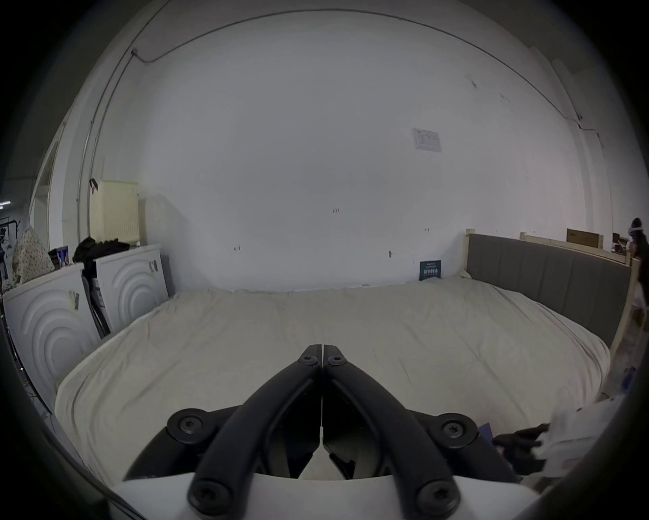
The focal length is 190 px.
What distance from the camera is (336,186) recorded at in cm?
110.9

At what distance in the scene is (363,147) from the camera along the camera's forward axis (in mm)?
1062

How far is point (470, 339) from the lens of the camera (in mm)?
484

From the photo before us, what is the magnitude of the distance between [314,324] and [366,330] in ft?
0.643

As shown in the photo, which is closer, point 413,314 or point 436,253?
point 413,314

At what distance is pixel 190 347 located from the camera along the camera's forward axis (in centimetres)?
50.9

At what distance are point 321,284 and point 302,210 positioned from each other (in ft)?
1.555

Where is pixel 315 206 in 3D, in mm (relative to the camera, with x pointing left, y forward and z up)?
(56, 1130, 331)

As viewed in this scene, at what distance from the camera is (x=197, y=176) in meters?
1.065

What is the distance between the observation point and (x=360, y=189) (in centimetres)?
111.5

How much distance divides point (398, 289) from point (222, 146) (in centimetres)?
144.2

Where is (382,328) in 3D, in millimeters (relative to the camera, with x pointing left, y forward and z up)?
(-205, 641, -241)

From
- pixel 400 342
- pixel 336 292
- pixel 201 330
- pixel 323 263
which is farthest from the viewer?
pixel 323 263

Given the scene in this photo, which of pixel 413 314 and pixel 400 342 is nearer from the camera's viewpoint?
pixel 400 342

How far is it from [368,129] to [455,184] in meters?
0.723

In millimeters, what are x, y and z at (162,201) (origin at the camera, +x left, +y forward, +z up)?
(1250, 1086, 459)

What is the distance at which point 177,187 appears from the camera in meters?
1.073

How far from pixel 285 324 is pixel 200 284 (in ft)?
2.967

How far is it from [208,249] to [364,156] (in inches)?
47.23

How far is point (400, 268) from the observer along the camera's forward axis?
3.977ft

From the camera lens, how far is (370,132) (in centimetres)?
104.1

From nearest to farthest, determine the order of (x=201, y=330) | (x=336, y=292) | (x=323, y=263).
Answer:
1. (x=201, y=330)
2. (x=336, y=292)
3. (x=323, y=263)
